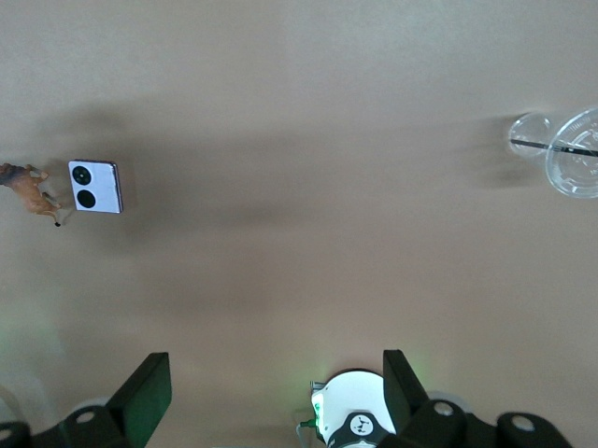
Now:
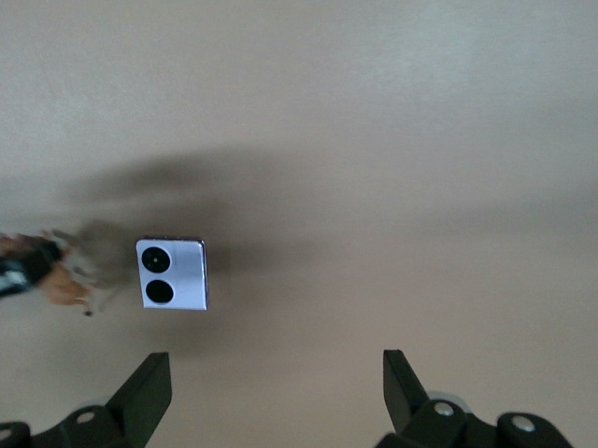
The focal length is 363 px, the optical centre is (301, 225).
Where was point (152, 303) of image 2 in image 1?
[82, 207]
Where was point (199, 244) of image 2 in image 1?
[111, 165]
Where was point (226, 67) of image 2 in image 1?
[120, 41]
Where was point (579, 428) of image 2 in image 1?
[391, 318]
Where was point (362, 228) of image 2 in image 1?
[221, 159]
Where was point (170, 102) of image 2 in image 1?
[85, 64]
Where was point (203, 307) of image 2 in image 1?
[117, 211]
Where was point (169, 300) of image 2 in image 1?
[93, 205]
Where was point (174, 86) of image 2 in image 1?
[87, 52]
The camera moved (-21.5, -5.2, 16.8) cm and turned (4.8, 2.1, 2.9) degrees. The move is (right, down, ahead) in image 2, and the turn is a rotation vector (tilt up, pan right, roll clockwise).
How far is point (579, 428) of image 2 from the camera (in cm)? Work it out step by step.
In image 1: (391, 318)
Lens distortion: small
Without the rotation = (391, 318) rotated by (-4.8, -2.1, -2.9) degrees = (384, 346)
Disparity in x = 384 - 579 = -195 px
Pixels from centre = 384 - 301 = 83 px
Depth = (focal length * move right - pixels from centre * move ahead) / disparity = (363 * (-21.5) - 83 * 16.8) / (-195) = (-7804.5 - 1394.4) / (-195) = -9198.9 / (-195) = 47.2 cm
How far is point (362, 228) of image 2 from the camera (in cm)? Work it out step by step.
In image 1: (221, 159)
Lens distortion: small
Without the rotation = (221, 159) rotated by (-4.8, -2.1, -2.9) degrees = (205, 194)
Disparity in x = 205 - 362 = -157 px
Pixels from centre = 205 - 301 = -96 px
Depth = (focal length * move right - pixels from centre * move ahead) / disparity = (363 * (-21.5) - (-96) * 16.8) / (-157) = (-7804.5 - (-1612.8)) / (-157) = -6191.7 / (-157) = 39.4 cm
